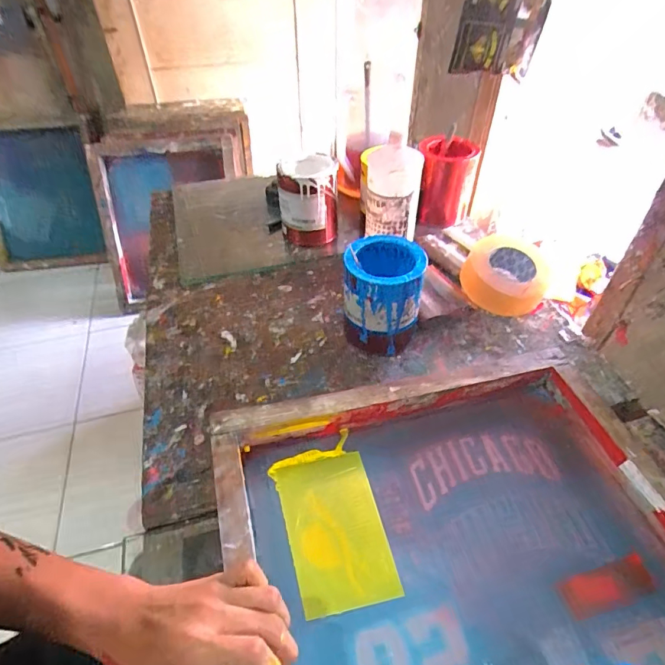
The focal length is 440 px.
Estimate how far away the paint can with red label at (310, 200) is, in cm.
82.7
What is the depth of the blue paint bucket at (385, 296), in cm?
63.1
